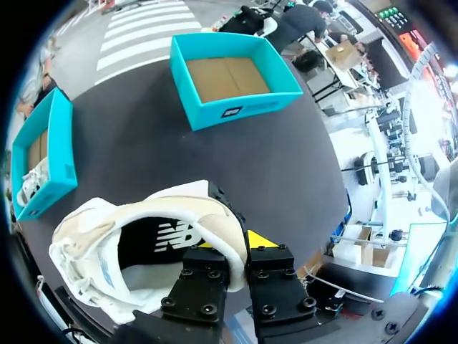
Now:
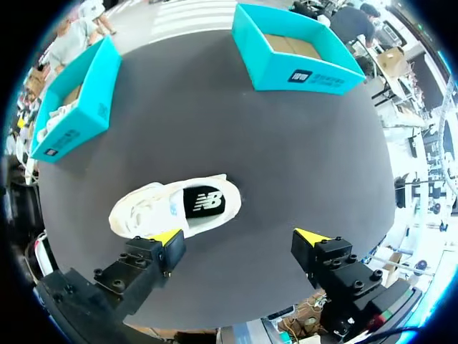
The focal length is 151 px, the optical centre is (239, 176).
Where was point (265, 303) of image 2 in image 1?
[238, 299]
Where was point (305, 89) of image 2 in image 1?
[240, 117]
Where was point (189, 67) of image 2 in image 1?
[133, 115]
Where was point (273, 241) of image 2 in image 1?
hidden
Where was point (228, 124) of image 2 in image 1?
[173, 169]
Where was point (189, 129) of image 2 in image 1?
[144, 179]
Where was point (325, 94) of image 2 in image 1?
[261, 114]
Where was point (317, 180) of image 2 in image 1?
[256, 199]
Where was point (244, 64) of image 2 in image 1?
[182, 103]
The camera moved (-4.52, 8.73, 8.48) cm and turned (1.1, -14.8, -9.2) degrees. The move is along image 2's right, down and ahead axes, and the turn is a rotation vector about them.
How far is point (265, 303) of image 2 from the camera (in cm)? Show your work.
Same point in image 1: (238, 299)
Lens distortion: too large to triangulate
Depth by eye ≈ 31.2 cm
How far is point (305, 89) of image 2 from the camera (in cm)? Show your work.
Same point in image 1: (240, 117)
Lens distortion: too large to triangulate
Depth by eye ≈ 36.6 cm
